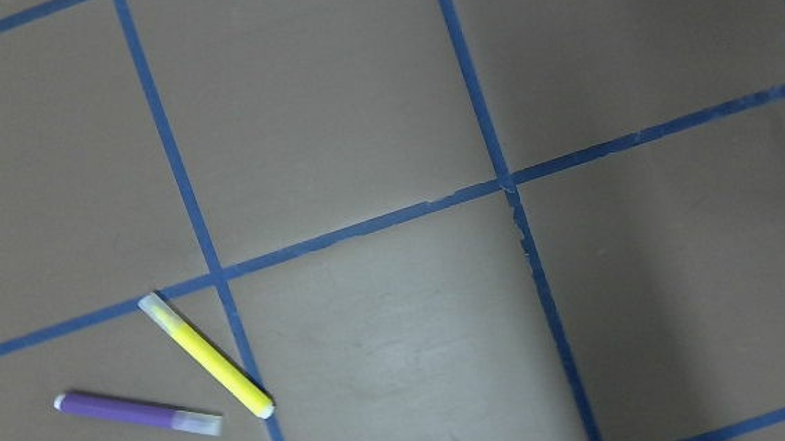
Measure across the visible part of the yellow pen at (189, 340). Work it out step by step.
Actual size ≈ 13.6 cm
Opposite edges: (143, 298), (271, 414)
Size in pixels = √((271 − 143)² + (414 − 298)²) = 173 px
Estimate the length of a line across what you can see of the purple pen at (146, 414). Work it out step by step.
Actual size ≈ 13.6 cm
Opposite edges: (54, 400), (219, 426)
Size in pixels = √((219 − 54)² + (426 − 400)²) = 167 px
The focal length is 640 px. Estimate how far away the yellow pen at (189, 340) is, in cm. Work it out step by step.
Distance = focal length × actual size / size in pixels = 640 × 13.6 / 173 = 50.3 cm
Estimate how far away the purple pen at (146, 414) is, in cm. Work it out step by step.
Distance = focal length × actual size / size in pixels = 640 × 13.6 / 167 = 52.1 cm
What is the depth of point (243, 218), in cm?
50.1
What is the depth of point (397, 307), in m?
0.50
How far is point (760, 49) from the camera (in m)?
0.47
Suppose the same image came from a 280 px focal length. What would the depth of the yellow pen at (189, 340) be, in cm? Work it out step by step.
Distance = focal length × actual size / size in pixels = 280 × 13.6 / 173 = 22.0 cm
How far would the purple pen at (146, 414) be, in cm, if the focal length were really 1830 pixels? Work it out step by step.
Distance = focal length × actual size / size in pixels = 1830 × 13.6 / 167 = 149.0 cm
